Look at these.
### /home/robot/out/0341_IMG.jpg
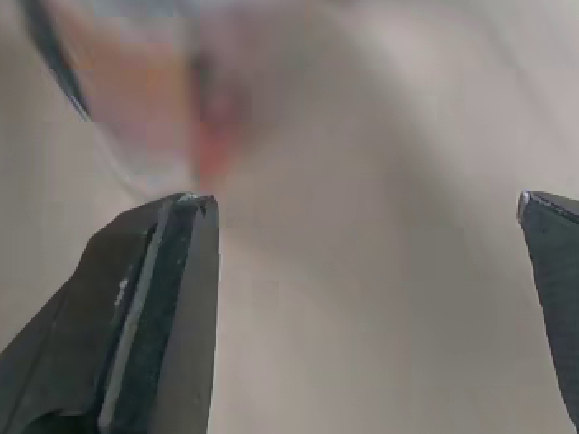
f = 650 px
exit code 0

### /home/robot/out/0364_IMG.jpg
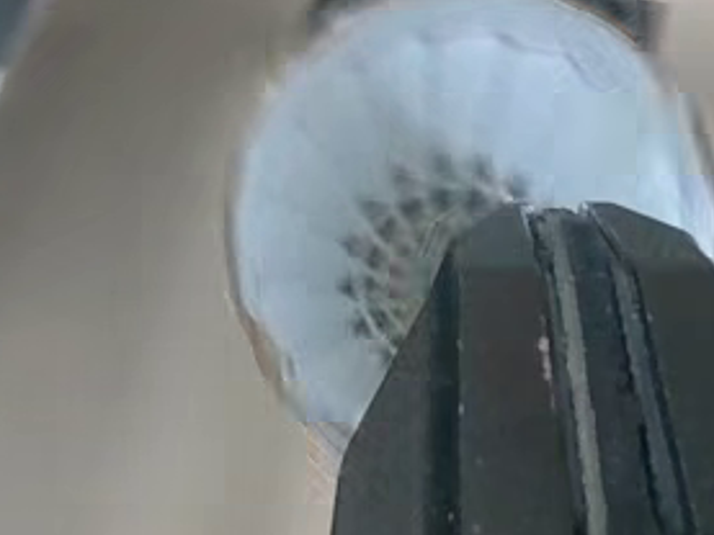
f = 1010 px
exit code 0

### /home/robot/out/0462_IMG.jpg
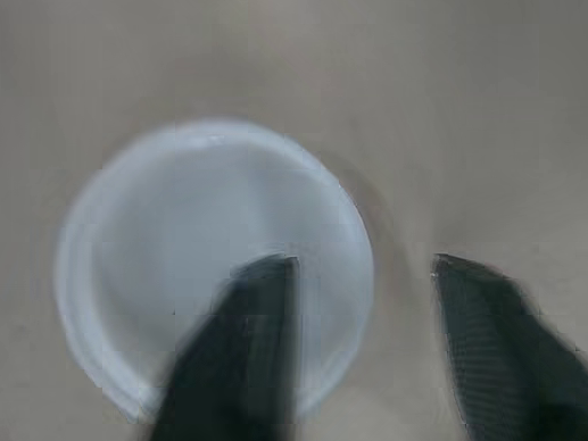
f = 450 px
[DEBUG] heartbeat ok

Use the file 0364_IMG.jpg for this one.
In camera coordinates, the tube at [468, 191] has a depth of 17.5 cm.
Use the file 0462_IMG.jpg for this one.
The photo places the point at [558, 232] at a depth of 9.8 cm.
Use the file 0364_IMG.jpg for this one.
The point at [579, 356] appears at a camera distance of 6.7 cm.
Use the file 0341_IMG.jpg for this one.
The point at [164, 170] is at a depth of 25.5 cm.
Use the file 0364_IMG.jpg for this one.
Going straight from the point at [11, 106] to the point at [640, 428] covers 30.5 cm.
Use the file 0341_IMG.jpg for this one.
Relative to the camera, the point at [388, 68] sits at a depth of 33.5 cm.
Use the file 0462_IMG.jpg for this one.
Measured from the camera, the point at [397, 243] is 10.0 cm away.
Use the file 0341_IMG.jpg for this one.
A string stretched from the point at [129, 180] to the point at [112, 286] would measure 21.4 cm.
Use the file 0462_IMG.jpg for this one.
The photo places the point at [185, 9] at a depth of 10.3 cm.
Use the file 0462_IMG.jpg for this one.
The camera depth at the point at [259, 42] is 10.2 cm.
